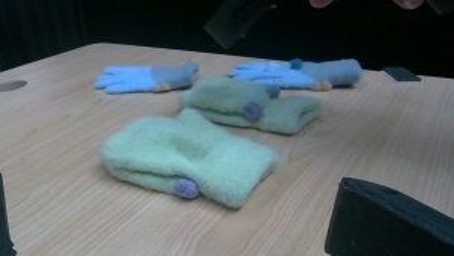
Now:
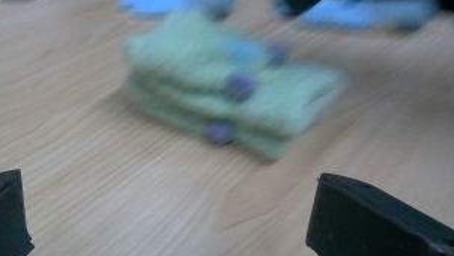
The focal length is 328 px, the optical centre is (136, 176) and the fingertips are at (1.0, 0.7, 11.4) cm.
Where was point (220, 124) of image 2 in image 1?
[186, 180]
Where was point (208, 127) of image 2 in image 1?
[176, 184]
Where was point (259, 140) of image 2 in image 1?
[222, 192]
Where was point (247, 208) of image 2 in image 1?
[216, 254]
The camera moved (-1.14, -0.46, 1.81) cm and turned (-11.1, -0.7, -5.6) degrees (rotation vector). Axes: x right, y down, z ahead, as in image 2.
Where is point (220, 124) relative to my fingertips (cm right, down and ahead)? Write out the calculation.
Match in image 1: (186, 180)
Lens distortion: small
Corrected for the turn = (186, 180) rotated by (11.1, 0.7, 5.6) degrees = (193, 121)
Shift in x = 193 - 220 = -27 px
Pixels from centre = 193 - 136 = 57 px
Depth = (focal length * move right - pixels from centre * move ahead) / shift = (328 * (-1.14) - 57 * 1.81) / (-27) = (-373.92 - 103.17) / (-27) = -477.09 / (-27) = 17.7 cm
Right of the camera = (x - centre x) * depth / focal length = (220 - 136) * 17.7 / 328 = 4.5 cm
Down from the camera = (y - centre y) * depth / focal length = (124 - 176) * 17.7 / 328 = -2.8 cm
From the fingertips = (right, down, depth) - fingertips = (4.5, -2.8, 17.7) - (1.0, 0.7, 11.4) = (3.5, -3.5, 6.3) cm
Is that point where the fingertips would close? no
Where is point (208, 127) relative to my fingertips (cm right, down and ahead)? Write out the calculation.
Match in image 1: (176, 184)
Lens distortion: small
Corrected for the turn = (176, 184) rotated by (11.1, 0.7, 5.6) degrees = (183, 124)
Shift in x = 183 - 208 = -25 px
Pixels from centre = 183 - 136 = 47 px
Depth = (focal length * move right - pixels from centre * move ahead) / shift = (328 * (-1.14) - 47 * 1.81) / (-25) = (-373.92 - 85.07) / (-25) = -458.99 / (-25) = 18.4 cm
Right of the camera = (x - centre x) * depth / focal length = (208 - 136) * 18.4 / 328 = 4.0 cm
Down from the camera = (y - centre y) * depth / focal length = (127 - 176) * 18.4 / 328 = -2.7 cm
From the fingertips = (right, down, depth) - fingertips = (4.0, -2.7, 18.4) - (1.0, 0.7, 11.4) = (3.0, -3.4, 7.0) cm
Is that point where the fingertips would close? no
